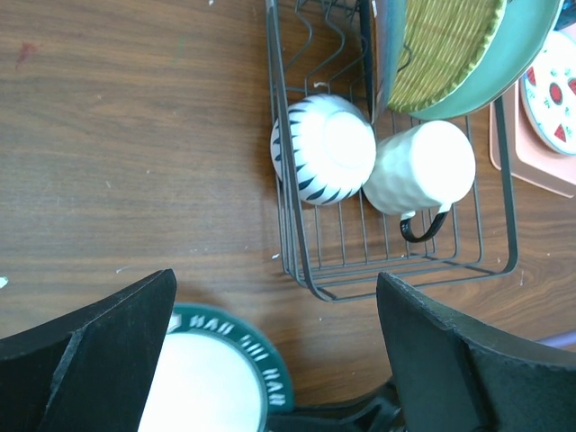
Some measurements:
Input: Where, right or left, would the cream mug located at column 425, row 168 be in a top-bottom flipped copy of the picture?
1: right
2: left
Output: 1: right
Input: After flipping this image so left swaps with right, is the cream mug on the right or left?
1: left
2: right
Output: 1: left
